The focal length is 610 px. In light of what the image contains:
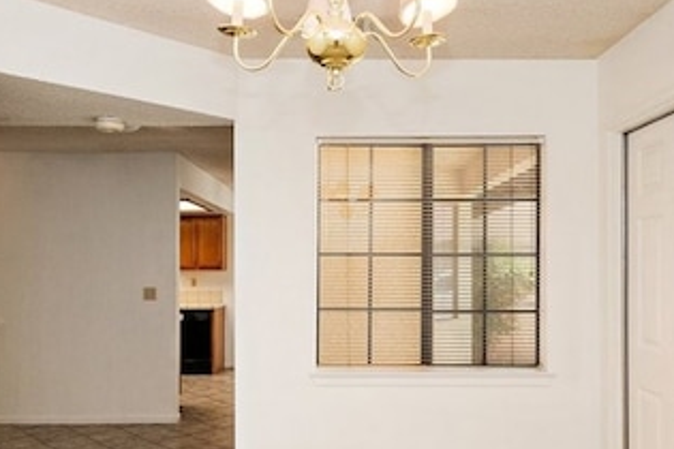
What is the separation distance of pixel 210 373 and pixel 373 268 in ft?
16.4

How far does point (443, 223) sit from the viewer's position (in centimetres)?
331

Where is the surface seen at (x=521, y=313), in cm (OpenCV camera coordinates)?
(99, 49, 324)

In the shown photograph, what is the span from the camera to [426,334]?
327cm

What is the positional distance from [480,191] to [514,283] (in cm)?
53

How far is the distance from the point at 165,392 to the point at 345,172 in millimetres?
3166

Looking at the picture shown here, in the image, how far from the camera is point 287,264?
3.12 m

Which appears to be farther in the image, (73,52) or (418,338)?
(418,338)

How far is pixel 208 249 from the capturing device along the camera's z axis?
844cm

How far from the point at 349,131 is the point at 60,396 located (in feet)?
12.8

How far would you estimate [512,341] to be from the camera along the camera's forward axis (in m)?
3.24

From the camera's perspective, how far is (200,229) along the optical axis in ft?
27.7

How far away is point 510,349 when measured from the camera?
323 cm

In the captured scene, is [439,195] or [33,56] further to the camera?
[439,195]

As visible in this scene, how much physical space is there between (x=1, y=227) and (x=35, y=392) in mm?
1506

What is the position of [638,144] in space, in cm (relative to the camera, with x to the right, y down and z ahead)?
(142, -37, 286)

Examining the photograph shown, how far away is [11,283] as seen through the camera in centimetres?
547

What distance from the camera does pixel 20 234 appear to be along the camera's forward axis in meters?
5.51

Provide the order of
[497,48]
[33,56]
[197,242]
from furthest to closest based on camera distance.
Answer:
[197,242], [497,48], [33,56]

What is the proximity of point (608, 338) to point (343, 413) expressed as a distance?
4.52 feet

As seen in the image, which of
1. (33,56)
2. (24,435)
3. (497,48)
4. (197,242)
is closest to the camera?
(33,56)

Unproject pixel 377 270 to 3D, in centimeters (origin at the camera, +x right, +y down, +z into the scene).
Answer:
(22, 26, 330)

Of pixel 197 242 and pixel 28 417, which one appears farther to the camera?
pixel 197 242
